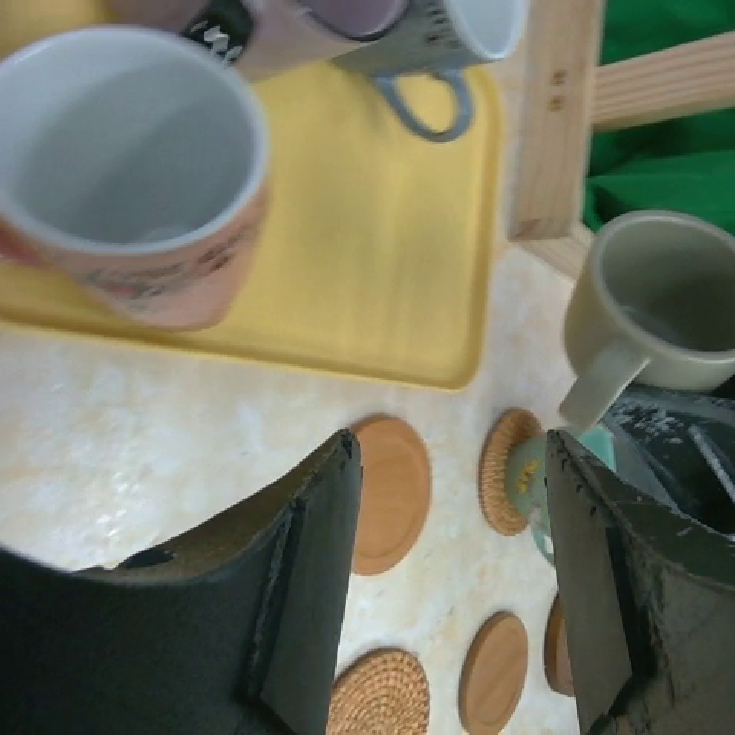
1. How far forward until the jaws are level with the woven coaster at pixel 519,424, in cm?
The woven coaster at pixel 519,424 is 19 centimetres ahead.
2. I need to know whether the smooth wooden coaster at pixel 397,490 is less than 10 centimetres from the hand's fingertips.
no
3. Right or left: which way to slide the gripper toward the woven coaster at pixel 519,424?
Right, I think.
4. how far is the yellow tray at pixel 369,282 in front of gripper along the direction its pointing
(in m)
0.17 metres in the pointing direction.
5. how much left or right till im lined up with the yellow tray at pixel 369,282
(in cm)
It's 5 centimetres left.
